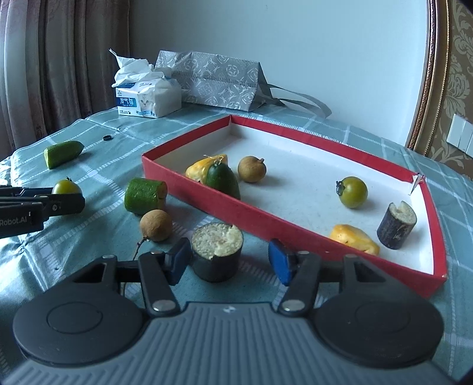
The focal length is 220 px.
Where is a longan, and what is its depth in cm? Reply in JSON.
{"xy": [156, 225], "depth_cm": 16.3}
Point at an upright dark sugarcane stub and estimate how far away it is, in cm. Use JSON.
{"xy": [217, 252], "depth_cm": 13.2}
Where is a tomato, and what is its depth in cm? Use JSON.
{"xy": [352, 192], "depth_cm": 20.3}
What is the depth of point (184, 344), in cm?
4.2
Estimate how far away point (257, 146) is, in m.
0.329
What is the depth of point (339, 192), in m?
0.214
